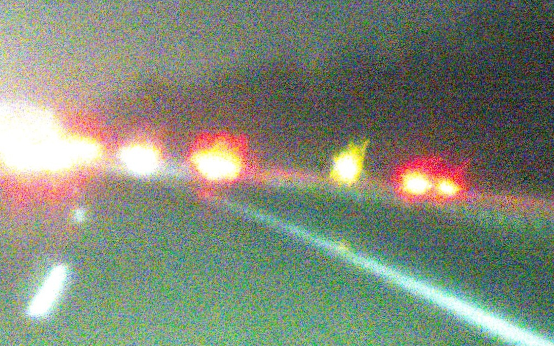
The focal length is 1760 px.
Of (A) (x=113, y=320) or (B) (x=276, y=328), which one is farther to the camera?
(A) (x=113, y=320)

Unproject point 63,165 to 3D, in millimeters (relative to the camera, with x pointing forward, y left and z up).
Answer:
(65024, 7922, 285)

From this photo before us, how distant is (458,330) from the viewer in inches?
567

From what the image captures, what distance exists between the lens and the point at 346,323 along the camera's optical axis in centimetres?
1473

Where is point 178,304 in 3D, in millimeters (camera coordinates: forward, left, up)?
(16477, 926, -1226)

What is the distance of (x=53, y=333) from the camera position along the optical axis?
13996mm

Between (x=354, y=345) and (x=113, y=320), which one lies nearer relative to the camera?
(x=354, y=345)

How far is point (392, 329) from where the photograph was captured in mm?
14225

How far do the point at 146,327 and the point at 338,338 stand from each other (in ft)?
5.11

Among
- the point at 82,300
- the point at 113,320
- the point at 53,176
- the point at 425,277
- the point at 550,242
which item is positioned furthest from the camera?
the point at 53,176

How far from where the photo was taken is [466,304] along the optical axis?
1693 centimetres

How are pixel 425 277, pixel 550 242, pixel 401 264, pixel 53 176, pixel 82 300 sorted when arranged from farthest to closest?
1. pixel 53 176
2. pixel 550 242
3. pixel 401 264
4. pixel 425 277
5. pixel 82 300

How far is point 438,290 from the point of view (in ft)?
59.1

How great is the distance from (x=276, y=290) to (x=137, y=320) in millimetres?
3019

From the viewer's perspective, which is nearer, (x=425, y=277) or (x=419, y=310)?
(x=419, y=310)

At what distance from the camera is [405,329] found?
14.1m

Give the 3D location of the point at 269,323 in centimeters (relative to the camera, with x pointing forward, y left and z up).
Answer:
(1480, 6, -126)

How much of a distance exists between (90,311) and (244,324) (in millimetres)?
1554

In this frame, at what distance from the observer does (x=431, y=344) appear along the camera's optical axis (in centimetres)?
1323

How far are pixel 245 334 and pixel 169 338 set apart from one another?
0.58m

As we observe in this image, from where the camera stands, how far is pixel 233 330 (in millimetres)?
14053

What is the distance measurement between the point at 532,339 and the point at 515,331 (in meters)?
0.80

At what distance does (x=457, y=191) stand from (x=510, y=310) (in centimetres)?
5048
